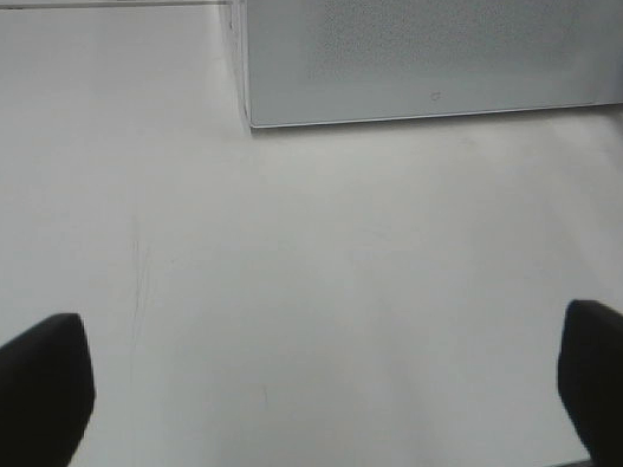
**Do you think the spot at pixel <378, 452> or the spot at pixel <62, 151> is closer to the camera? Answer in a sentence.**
I'd say the spot at pixel <378, 452>.

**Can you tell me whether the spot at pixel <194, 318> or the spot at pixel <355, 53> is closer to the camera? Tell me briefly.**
The spot at pixel <194, 318>.

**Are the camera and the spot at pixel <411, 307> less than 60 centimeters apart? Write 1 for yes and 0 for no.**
1

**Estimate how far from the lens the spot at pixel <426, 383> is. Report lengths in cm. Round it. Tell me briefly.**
Somewhere near 40 centimeters.

